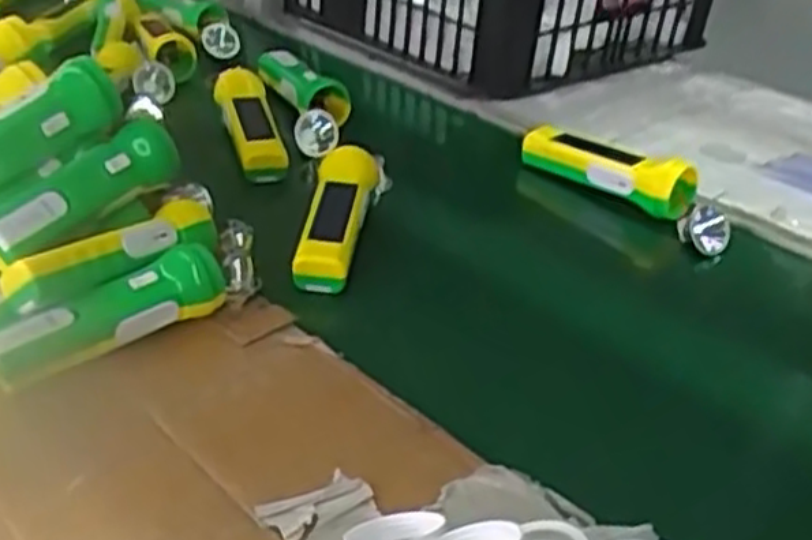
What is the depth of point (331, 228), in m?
0.751
